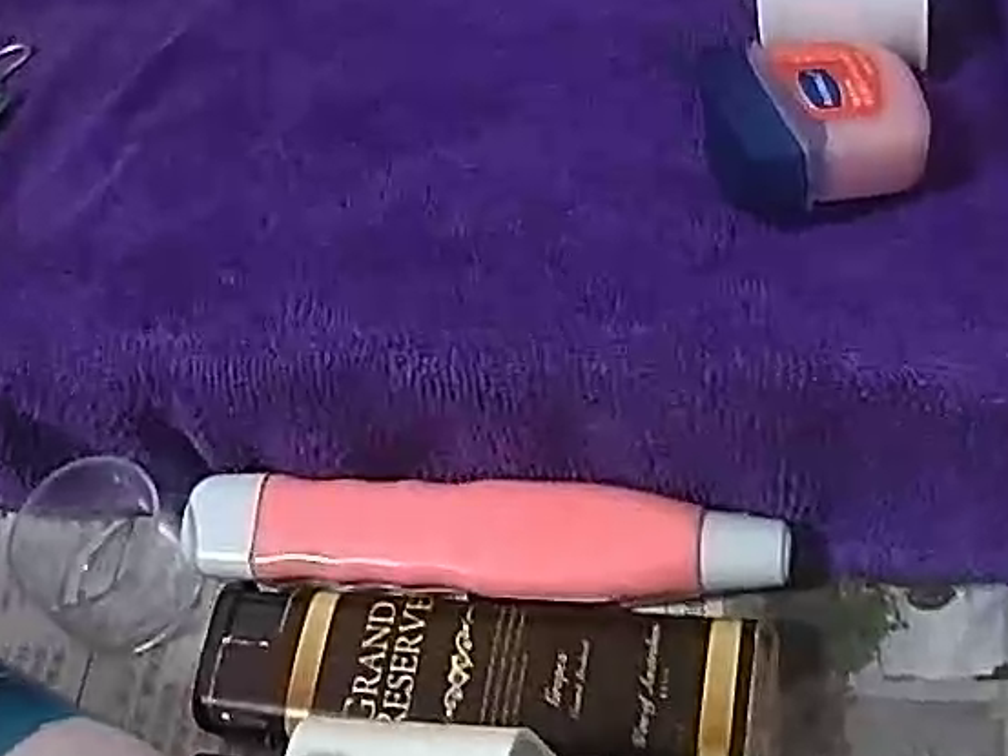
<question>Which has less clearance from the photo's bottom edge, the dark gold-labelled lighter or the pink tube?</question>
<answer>the dark gold-labelled lighter</answer>
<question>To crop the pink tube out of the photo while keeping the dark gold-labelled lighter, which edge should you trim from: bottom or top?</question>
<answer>top</answer>
